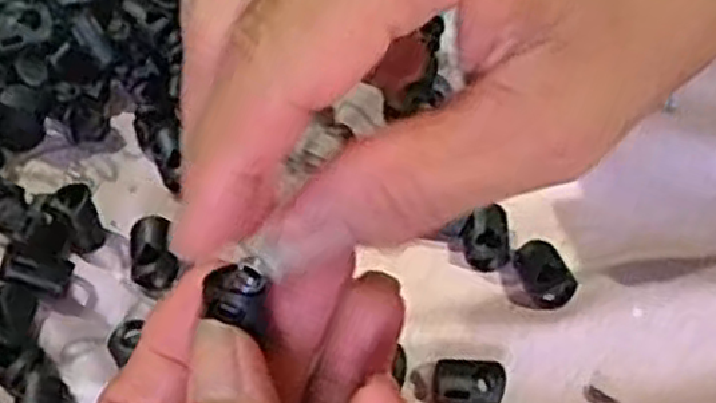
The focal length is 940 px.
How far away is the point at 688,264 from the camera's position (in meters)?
0.29

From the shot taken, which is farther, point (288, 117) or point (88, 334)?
point (88, 334)

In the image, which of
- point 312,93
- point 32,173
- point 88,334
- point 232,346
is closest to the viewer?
point 312,93

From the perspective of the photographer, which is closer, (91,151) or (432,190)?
(432,190)

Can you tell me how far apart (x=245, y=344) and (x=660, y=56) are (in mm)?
100

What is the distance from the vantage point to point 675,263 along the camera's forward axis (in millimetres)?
292

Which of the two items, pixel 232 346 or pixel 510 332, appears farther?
pixel 510 332

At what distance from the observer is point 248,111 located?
17.0 centimetres

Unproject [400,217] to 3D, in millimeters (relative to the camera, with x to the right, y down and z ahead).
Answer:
(8, 3, 182)

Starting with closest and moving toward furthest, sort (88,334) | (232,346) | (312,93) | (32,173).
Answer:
(312,93) < (232,346) < (88,334) < (32,173)

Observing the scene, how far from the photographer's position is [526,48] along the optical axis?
0.18m

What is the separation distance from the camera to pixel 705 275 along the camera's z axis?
288mm

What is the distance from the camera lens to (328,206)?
18.3 centimetres

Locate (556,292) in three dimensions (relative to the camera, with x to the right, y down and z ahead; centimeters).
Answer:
(5.9, 2.7, 28.0)

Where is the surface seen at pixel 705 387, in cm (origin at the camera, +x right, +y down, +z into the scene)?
(10.0, 5.3, 27.1)

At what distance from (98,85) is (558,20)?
0.589 feet

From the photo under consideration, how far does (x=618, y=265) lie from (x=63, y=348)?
6.63 inches

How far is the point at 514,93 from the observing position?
0.589ft

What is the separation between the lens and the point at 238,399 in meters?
0.19

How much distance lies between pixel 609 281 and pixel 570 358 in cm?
2.8

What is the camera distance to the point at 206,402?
190mm

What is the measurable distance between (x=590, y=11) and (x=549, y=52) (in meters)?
0.01

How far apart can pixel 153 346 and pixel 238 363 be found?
0.095 ft
